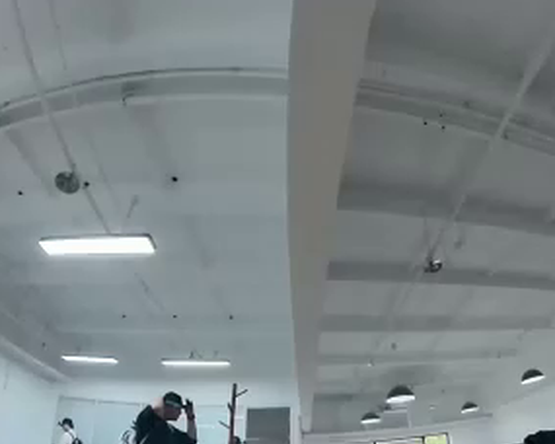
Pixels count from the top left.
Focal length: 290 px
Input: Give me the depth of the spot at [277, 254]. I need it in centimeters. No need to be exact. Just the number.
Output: 404
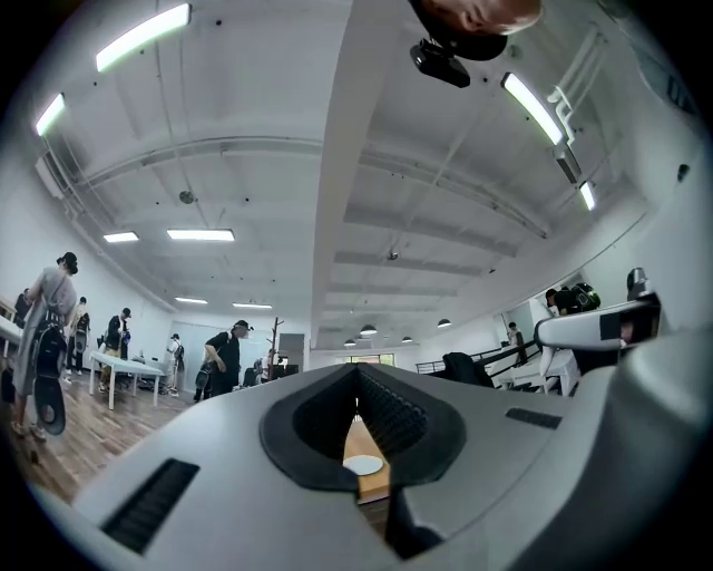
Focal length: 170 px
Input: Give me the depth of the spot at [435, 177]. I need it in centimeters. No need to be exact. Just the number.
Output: 208
